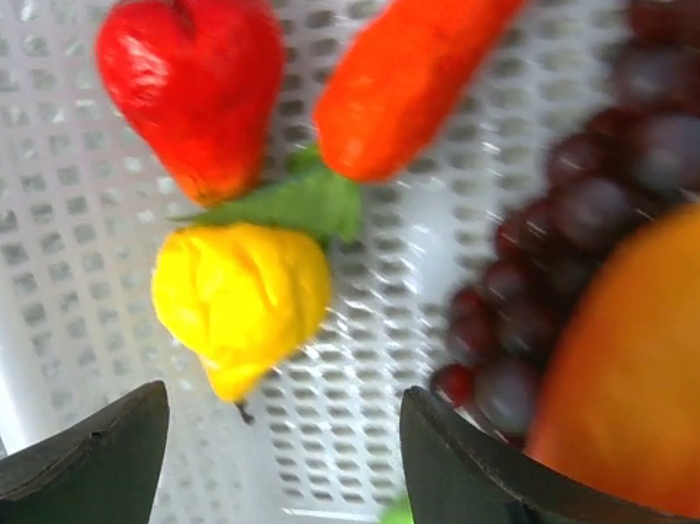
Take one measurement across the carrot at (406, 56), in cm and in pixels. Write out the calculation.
Physical size: about 3.6 cm
Endpoints: (365, 28), (461, 94)
Apparent size = sqrt((461 - 365)^2 + (94 - 28)^2) = 116 px
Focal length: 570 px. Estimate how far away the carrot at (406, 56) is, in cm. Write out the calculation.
Depth = focal length * physical size / apparent size = 570 * 3.6 / 116 = 17.7 cm
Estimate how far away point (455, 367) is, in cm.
20.4
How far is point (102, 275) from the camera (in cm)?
20.7
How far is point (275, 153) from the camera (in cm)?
22.9
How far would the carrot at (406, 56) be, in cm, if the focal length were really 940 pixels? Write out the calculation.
Depth = focal length * physical size / apparent size = 940 * 3.6 / 116 = 29.2 cm
